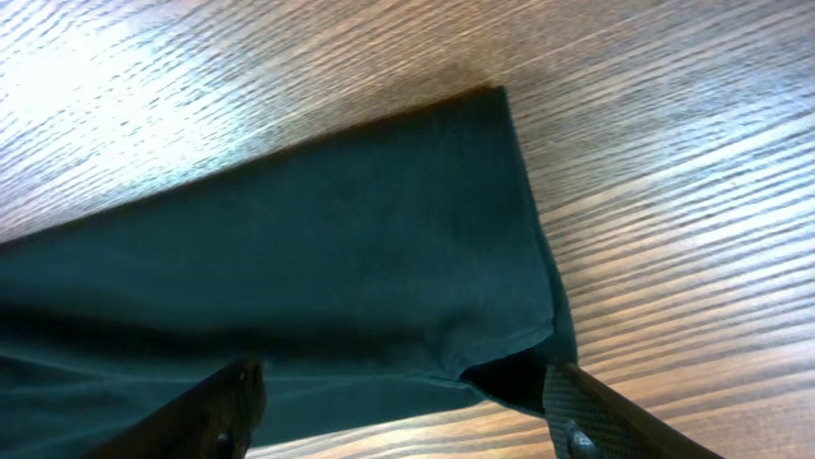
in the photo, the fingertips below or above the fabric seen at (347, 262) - Below
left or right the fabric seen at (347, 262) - Left
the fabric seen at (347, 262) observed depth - 0.17 m
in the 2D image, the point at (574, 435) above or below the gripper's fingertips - Below
